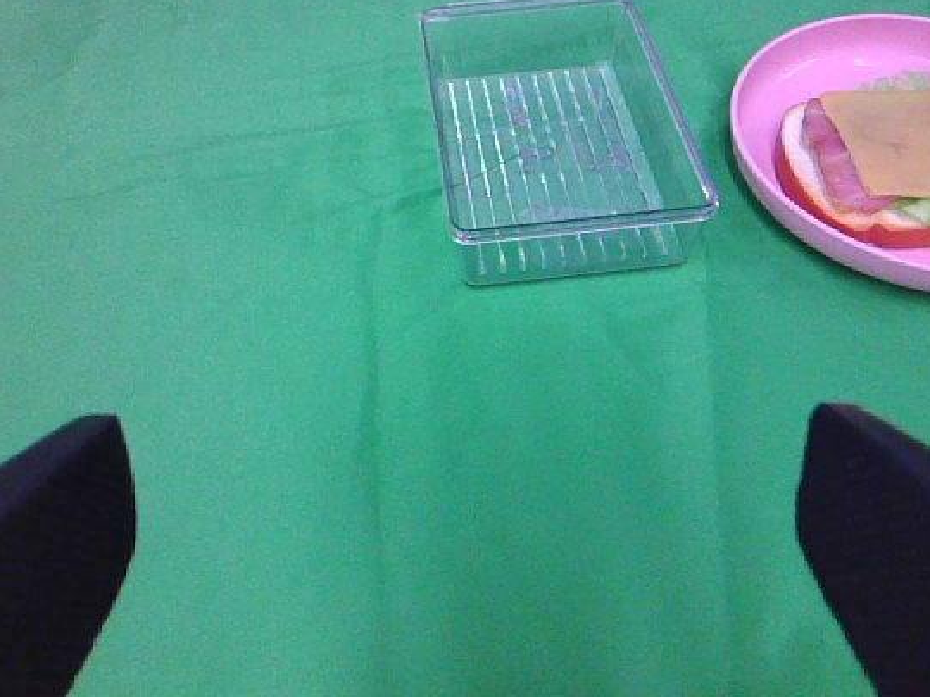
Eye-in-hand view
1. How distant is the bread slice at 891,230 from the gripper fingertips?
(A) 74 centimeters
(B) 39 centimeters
(B) 39 centimeters
